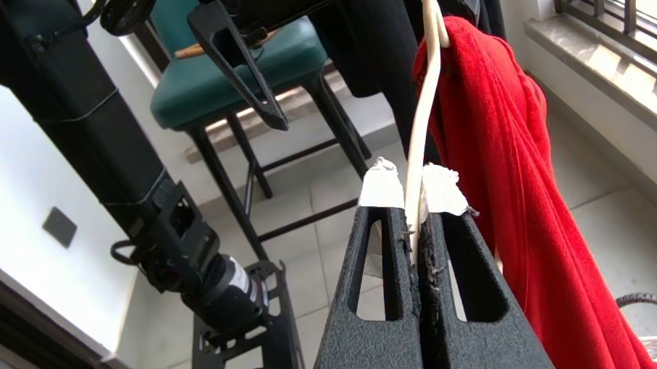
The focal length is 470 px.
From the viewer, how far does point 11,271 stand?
115.1cm

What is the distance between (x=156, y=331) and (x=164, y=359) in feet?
0.415

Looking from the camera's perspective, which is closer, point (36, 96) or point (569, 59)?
point (36, 96)

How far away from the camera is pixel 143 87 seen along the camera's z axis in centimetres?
151.8

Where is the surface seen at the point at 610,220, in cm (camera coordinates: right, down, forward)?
(70.2, 8.9, 111.1)

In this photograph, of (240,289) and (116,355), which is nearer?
(240,289)

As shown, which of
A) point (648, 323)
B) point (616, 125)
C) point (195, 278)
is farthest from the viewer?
point (616, 125)

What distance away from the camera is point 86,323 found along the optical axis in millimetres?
1307

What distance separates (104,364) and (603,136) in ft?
4.928

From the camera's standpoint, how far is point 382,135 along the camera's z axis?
173.6 centimetres

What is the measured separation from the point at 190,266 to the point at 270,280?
0.178 meters

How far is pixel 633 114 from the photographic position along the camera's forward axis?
101.4cm

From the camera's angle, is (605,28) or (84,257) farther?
(84,257)

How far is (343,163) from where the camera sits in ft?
5.747

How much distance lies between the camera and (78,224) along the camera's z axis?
142.8 cm

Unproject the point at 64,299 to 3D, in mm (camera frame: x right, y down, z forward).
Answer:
(-681, 300, 1267)

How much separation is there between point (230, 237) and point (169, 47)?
66.3 cm

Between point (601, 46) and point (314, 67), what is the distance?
2.471 ft

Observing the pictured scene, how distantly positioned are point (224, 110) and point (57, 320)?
0.694m

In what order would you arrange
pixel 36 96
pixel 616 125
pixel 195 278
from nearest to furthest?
pixel 36 96 < pixel 195 278 < pixel 616 125

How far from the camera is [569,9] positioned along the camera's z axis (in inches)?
50.85

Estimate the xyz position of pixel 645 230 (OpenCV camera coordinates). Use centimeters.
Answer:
(75.2, 10.9, 105.1)

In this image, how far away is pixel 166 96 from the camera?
1.098 meters
